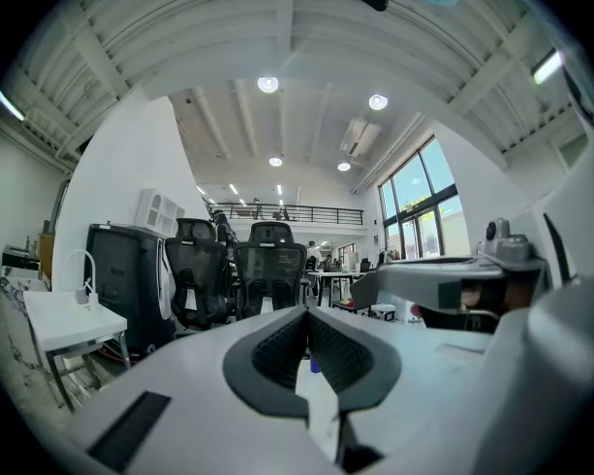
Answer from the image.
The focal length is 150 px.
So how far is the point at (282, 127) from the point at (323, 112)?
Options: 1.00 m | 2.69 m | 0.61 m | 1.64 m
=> 1.64 m
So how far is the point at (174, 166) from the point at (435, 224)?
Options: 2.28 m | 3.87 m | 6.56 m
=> 6.56 m
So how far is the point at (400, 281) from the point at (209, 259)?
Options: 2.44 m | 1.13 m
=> 1.13 m
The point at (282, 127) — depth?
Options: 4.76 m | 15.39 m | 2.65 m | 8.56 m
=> 4.76 m
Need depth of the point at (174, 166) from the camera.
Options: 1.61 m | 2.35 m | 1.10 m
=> 2.35 m
